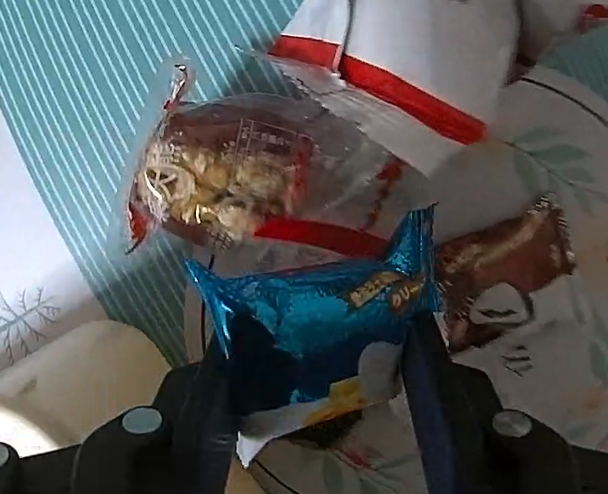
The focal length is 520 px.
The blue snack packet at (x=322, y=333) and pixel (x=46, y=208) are 0.131 metres apart.
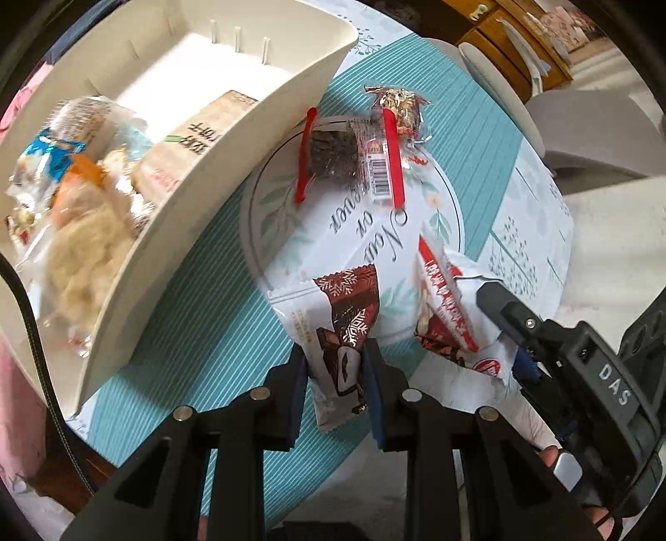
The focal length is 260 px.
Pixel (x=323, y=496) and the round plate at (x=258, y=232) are 0.268 metres apart.
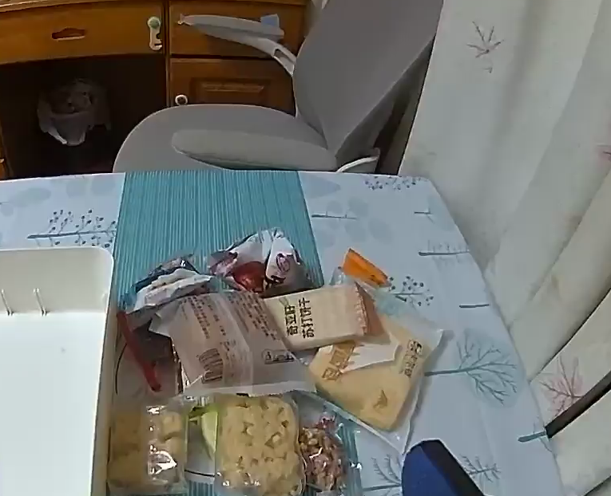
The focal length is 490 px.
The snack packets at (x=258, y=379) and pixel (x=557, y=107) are 0.431 metres apart.
